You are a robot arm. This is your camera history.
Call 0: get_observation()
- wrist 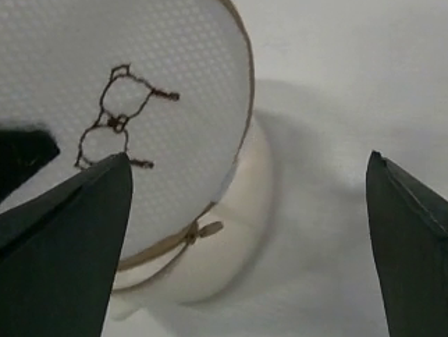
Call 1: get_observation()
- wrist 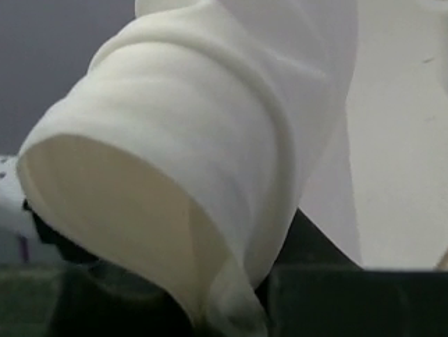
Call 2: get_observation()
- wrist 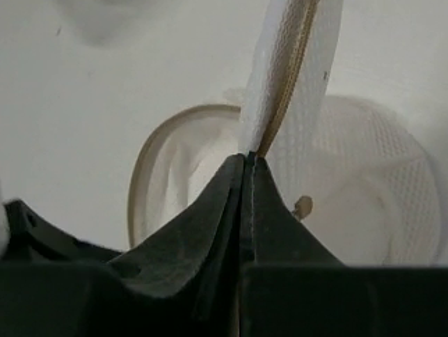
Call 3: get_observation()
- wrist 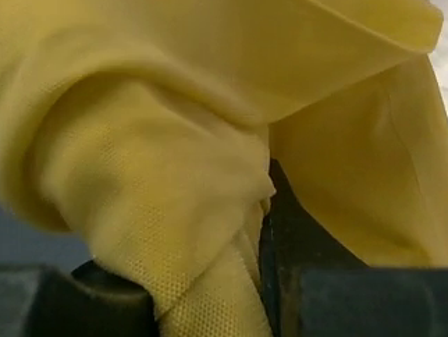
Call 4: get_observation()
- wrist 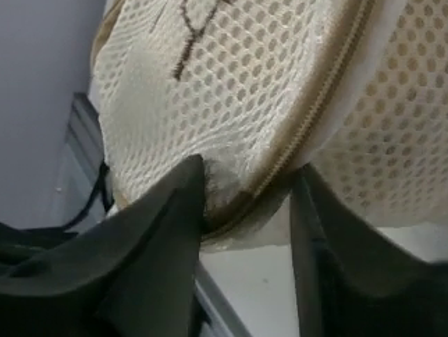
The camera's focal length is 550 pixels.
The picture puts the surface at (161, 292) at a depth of 9 centimeters.
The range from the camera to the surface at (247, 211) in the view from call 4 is 13 centimeters.
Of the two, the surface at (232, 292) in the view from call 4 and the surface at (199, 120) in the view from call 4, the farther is the surface at (232, 292) in the view from call 4.
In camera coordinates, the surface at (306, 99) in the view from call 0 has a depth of 41 centimeters.
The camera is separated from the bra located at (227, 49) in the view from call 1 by 8 centimeters.
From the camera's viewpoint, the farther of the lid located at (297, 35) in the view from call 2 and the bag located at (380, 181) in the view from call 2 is the bag.
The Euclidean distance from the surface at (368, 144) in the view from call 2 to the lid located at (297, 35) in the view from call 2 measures 27 centimeters.
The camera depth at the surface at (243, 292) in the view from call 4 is 42 centimeters.
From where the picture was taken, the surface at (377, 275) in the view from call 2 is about 3 centimeters away.
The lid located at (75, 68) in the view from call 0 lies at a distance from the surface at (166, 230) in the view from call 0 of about 10 centimeters.
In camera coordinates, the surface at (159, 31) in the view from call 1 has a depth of 8 centimeters.
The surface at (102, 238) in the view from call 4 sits 9 centimeters from the camera.
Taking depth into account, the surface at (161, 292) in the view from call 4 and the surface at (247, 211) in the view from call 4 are 5 centimeters apart.
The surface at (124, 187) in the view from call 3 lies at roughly 8 centimeters from the camera.
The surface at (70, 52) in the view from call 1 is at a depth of 75 centimeters.
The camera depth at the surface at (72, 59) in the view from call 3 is 9 centimeters.
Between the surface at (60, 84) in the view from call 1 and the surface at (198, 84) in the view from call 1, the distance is 75 centimeters.
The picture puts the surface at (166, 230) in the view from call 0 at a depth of 30 centimeters.
